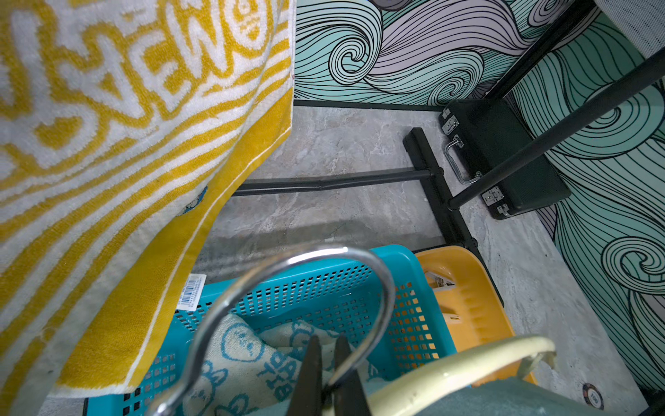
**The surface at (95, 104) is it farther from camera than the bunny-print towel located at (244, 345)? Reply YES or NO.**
NO

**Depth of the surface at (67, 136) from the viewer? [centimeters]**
10.5

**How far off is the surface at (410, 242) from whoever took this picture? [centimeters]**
45.7

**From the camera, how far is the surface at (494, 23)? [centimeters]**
52.3

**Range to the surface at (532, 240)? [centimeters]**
54.6

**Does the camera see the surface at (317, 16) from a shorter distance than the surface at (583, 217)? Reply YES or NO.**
YES

